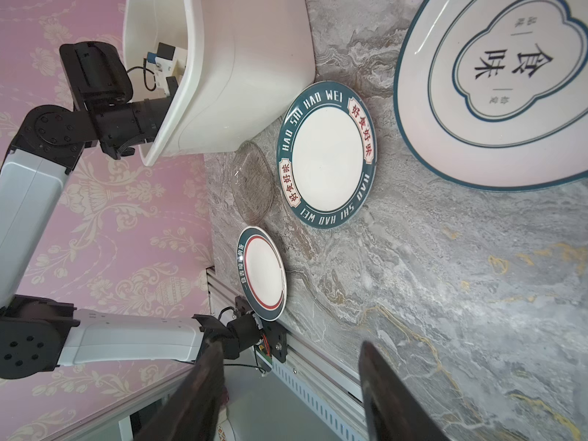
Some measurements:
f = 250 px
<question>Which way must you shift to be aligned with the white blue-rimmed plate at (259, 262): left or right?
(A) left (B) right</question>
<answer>(A) left</answer>
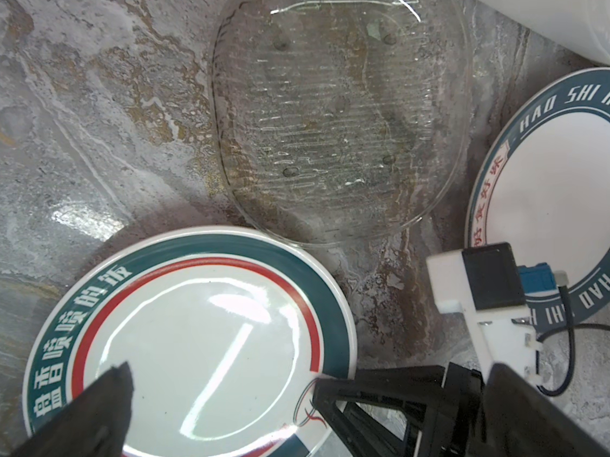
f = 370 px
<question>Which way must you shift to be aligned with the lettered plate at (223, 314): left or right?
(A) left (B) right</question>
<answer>(A) left</answer>
